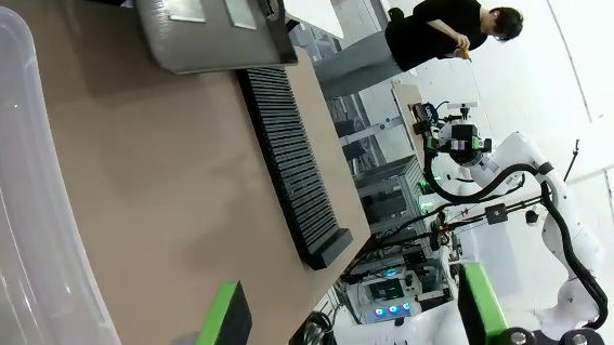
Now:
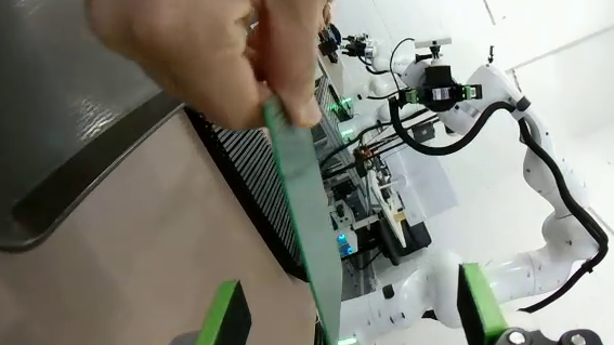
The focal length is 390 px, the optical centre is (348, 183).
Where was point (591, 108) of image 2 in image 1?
out of view
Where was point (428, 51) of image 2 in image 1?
[459, 112]
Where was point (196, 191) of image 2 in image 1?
[242, 172]
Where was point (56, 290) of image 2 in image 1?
[131, 171]
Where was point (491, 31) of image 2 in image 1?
[585, 129]
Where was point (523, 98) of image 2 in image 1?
[546, 163]
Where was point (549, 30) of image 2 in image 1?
out of view
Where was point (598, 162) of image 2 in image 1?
out of view
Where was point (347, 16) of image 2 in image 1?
[450, 101]
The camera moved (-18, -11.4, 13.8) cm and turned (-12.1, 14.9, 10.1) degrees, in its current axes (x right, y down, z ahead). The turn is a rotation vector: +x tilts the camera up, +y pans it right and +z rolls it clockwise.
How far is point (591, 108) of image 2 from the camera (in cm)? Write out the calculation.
Match in image 1: out of view, so can't triangulate
Depth ≈ 428.5 cm
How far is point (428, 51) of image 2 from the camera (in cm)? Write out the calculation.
Match in image 1: (459, 112)
Lens distortion: too large to triangulate
Depth ≈ 74.2 cm
